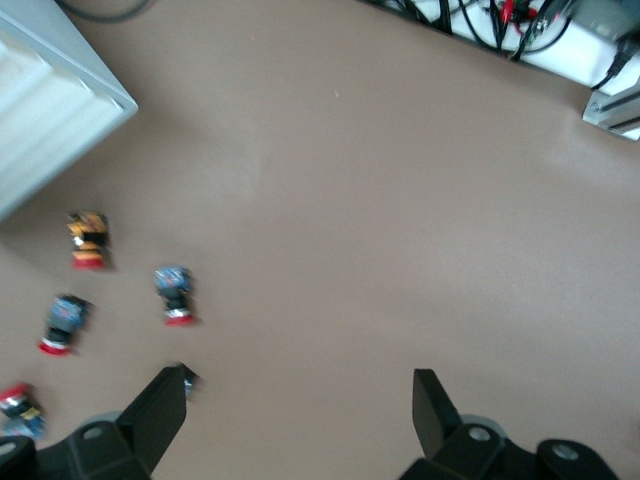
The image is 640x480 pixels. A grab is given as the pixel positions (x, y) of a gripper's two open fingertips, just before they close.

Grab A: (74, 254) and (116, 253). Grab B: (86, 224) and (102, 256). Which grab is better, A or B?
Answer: A

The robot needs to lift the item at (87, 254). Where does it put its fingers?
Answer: [[89, 208], [90, 272]]

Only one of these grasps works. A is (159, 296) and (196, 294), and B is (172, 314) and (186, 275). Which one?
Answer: A

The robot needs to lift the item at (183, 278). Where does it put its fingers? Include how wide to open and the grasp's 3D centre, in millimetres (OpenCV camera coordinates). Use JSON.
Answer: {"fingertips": [[158, 300], [199, 290]], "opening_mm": 59, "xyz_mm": [-199, 70, 535]}

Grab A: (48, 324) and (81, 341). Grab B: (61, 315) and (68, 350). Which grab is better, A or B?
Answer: A

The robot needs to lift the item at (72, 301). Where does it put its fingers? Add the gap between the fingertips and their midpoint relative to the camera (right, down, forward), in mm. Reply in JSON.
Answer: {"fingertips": [[41, 316], [88, 340]], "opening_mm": 74, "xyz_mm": [-362, 118, 539]}

